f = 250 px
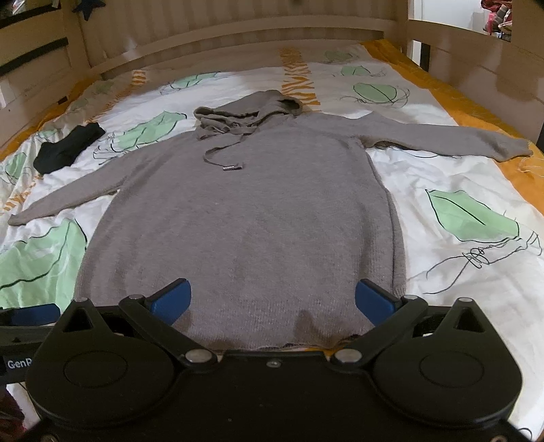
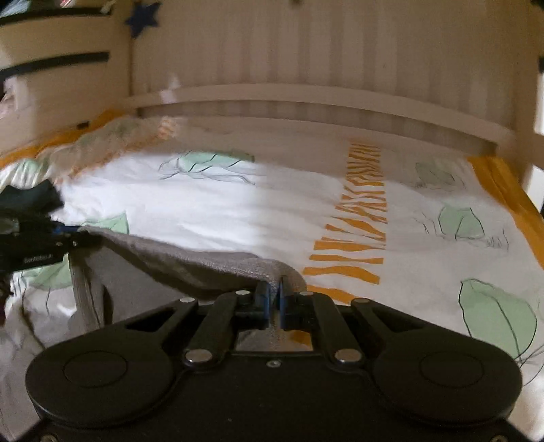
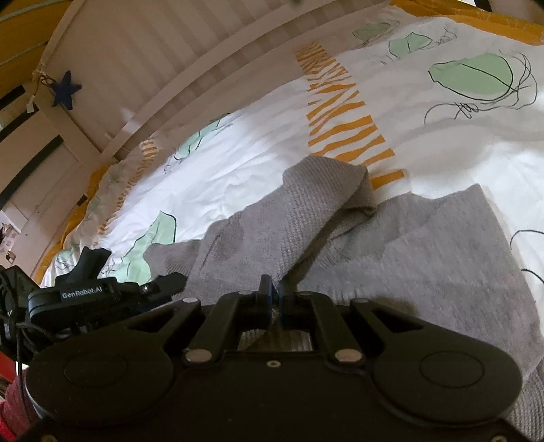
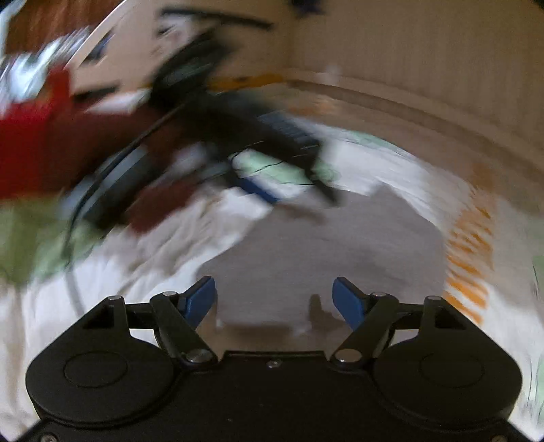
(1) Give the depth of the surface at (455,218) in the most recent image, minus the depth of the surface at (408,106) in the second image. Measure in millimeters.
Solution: -263 millimeters
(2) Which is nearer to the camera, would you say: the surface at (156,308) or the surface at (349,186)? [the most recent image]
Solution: The surface at (156,308)
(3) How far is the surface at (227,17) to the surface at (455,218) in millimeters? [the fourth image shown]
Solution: 1363 millimeters
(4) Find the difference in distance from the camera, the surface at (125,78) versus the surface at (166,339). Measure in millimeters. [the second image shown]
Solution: 997 millimeters
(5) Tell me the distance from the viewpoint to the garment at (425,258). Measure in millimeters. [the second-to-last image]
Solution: 137 millimeters
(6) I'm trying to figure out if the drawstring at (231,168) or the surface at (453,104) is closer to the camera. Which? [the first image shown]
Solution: The drawstring at (231,168)
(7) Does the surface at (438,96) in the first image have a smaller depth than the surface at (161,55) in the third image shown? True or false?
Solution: True
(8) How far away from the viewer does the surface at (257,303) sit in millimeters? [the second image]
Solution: 97 millimeters
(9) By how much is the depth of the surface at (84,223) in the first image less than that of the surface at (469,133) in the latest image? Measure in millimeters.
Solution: 457 millimeters
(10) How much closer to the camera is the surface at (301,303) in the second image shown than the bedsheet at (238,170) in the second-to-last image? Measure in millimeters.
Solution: 319 millimeters
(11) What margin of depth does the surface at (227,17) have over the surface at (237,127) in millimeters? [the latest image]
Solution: 814 millimeters
